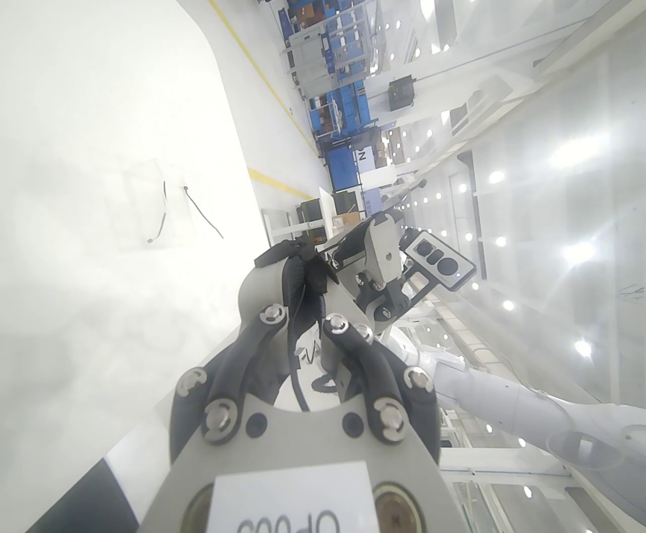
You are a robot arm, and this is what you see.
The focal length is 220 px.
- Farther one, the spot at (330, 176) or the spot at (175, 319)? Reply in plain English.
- When the spot at (330, 176) and the spot at (175, 319) are compared by camera distance, the farther is the spot at (330, 176).
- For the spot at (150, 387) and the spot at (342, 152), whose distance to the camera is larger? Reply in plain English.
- Of the spot at (150, 387) and the spot at (342, 152), the more distant from the viewpoint is the spot at (342, 152).
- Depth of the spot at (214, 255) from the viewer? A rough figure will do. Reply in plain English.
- From where the picture was taken, the spot at (214, 255) is about 38 cm away.
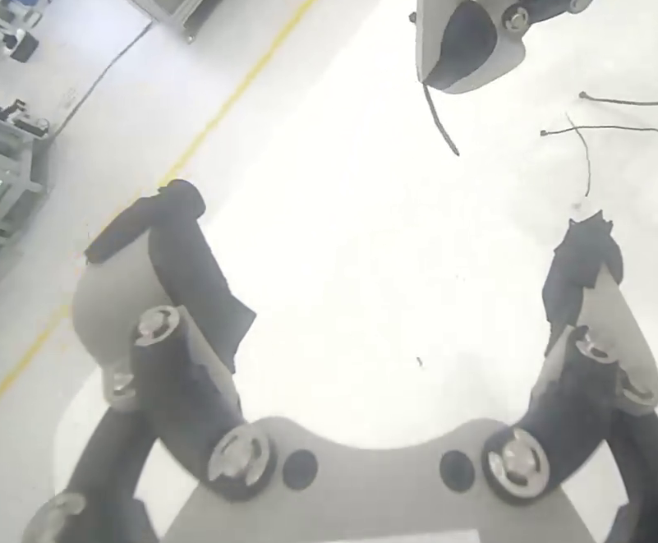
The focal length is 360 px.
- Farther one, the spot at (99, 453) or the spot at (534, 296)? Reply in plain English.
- When the spot at (99, 453) and the spot at (534, 296) are compared by camera distance, the farther is the spot at (534, 296).
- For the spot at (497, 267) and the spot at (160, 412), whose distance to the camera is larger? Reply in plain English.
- Of the spot at (497, 267) and the spot at (160, 412), the more distant from the viewpoint is the spot at (497, 267).
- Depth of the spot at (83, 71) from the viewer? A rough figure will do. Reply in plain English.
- From where the picture was taken, the spot at (83, 71) is about 393 cm away.
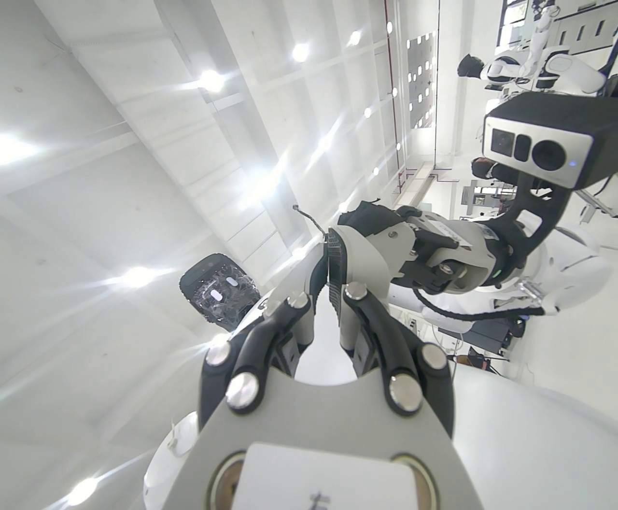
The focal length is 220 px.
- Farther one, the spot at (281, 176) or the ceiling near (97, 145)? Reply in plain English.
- When the spot at (281, 176) and the ceiling near (97, 145) are compared by camera distance, the farther is the spot at (281, 176).
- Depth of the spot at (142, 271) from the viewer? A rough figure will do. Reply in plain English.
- From where the picture was taken, the spot at (142, 271) is about 333 cm away.
